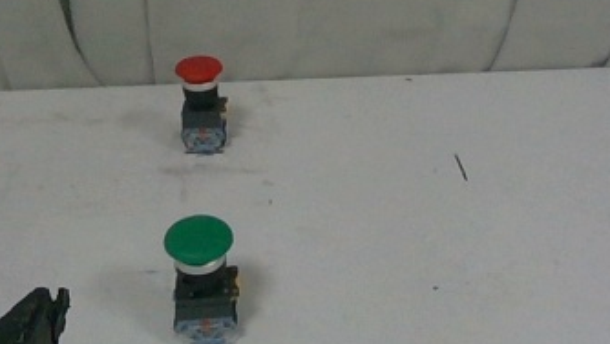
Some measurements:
Q1. From the fingertips, how far forward (along the gripper axis) is the green-capped button at 198,238?
A1. 0.24 m

Q2. teleop check: sideways distance from claw to the green-capped button at 198,238?
A2. left by 0.05 m

